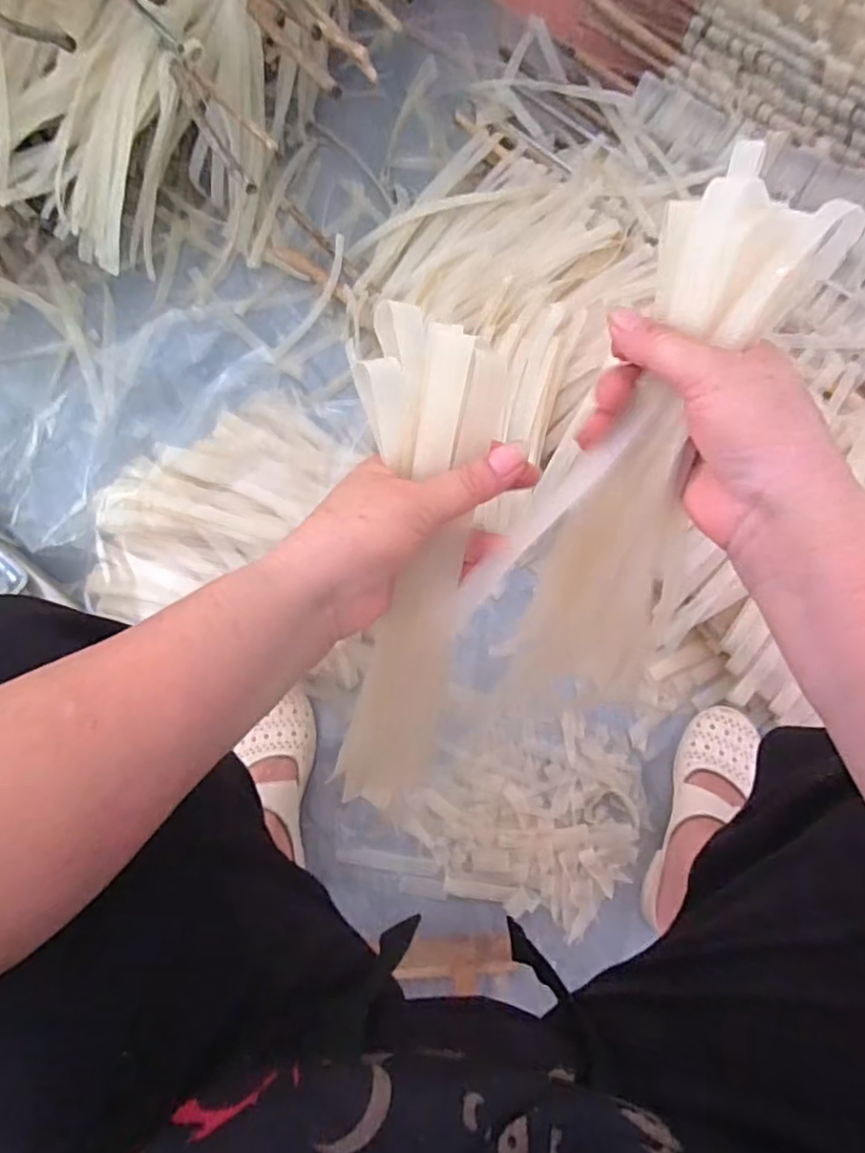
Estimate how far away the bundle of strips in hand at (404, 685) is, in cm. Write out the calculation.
Endpoints: (404, 304), (384, 807)
True span ≈ 27.1 cm
Span in the image = √((404 − 384)² + (807 − 304)²) = 503 px
Focal length ≈ 620 px
Distance = focal length × true span ÷ span in the image = 620 × 27.1 ÷ 503 = 33.4 cm
